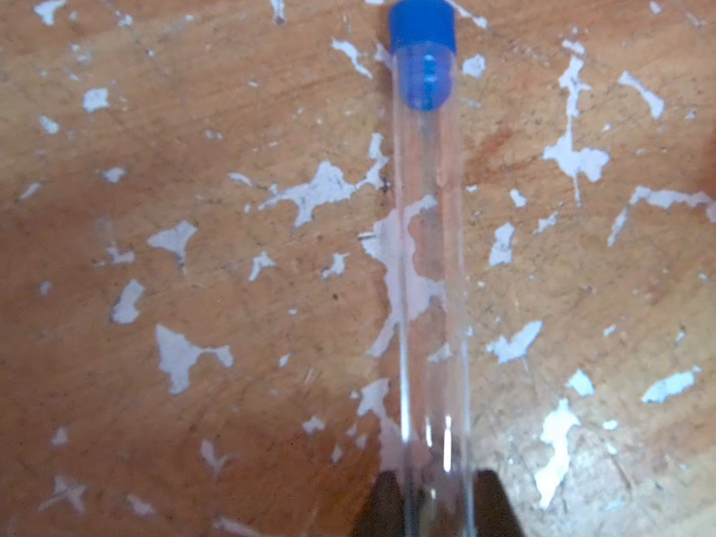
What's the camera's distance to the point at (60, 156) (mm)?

about 107mm

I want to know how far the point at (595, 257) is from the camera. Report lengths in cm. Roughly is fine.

about 10cm

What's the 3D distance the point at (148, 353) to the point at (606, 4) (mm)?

about 137mm

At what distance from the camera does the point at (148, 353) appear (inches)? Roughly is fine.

about 4in

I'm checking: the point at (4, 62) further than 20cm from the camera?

nope

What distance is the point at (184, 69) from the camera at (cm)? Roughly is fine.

about 11cm

